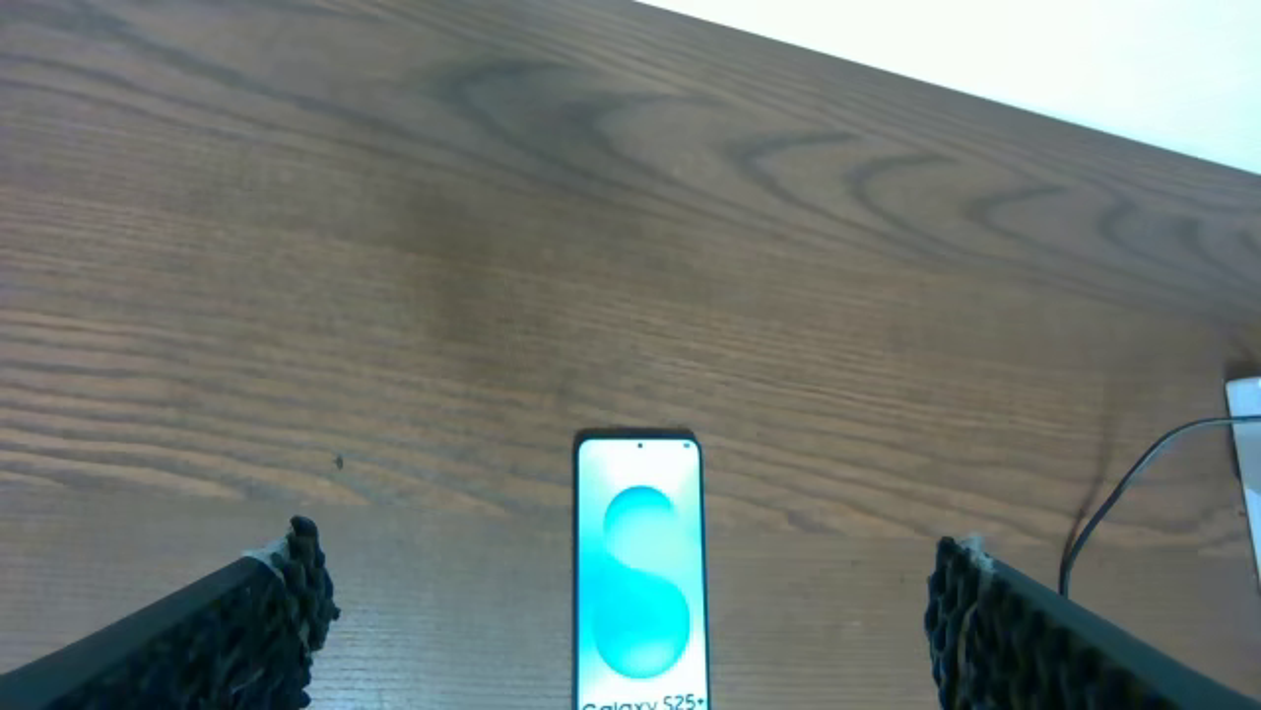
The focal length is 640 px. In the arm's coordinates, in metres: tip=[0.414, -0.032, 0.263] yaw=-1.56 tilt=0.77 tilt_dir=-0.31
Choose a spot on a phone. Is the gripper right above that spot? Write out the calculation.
Phone: at (641, 592)
Spot straight below the gripper: (489, 541)
Gap right in the picture ≈ 0.082 m
Gap up in the picture ≈ -0.027 m
Picture right, in the arm's axes = (cos(yaw), sin(yaw)) = (cos(-1.56), sin(-1.56)) = (0.011, -1.000)
Picture up, in the arm's axes = (-sin(yaw), cos(yaw)) = (1.000, 0.011)
Move = gap right × picture right + gap up × picture up = 0.082 × (0.011, -1.000) + (-0.027) × (1.000, 0.011) = (-0.026, -0.082) m
New position = tip + move = (0.414, -0.032) + (-0.026, -0.082) = (0.388, -0.114) m
Length of the move = √((-0.026)² + (-0.082)²) = 0.086 m
Lined up (within 0.02 m)? 0.086 ≥ 0.02, so no
